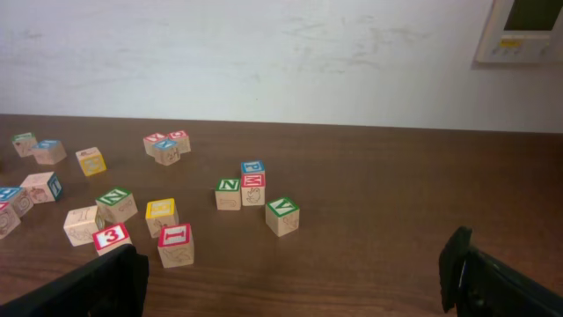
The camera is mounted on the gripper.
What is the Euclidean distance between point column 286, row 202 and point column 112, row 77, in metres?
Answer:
0.499 metres
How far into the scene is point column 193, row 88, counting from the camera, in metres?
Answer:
0.602 metres
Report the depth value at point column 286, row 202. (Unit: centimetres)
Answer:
34.0 centimetres
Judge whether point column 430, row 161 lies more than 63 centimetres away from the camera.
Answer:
Nope
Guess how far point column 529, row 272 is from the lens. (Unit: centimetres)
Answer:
29.3 centimetres
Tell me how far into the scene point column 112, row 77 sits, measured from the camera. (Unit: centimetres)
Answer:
60.1 centimetres
